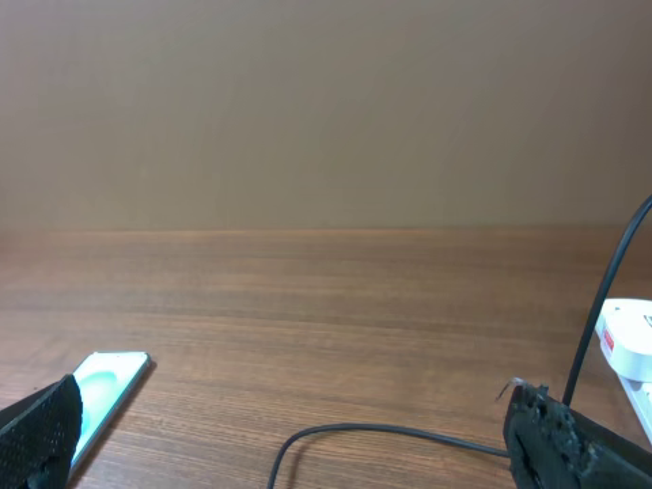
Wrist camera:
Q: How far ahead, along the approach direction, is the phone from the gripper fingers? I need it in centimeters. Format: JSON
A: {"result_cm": 23.8}
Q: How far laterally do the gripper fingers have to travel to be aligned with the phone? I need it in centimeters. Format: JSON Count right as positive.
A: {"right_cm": -17.1}
